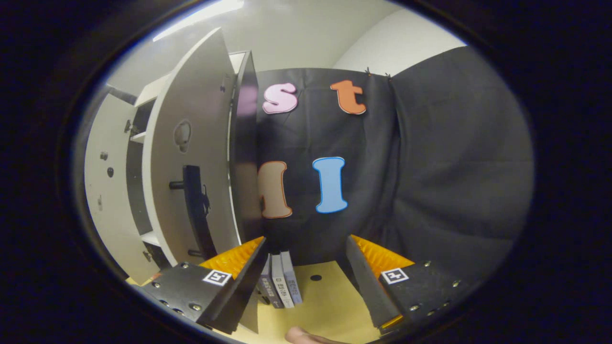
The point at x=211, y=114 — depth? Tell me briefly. Approximately 9.6 in.
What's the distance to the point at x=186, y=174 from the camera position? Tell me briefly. Depth: 5.0 in.
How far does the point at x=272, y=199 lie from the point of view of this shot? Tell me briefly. Close to 28.7 in.
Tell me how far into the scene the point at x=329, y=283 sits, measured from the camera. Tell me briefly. I'd estimate 22.0 in.
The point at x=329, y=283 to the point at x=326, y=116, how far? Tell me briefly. approx 38.2 in
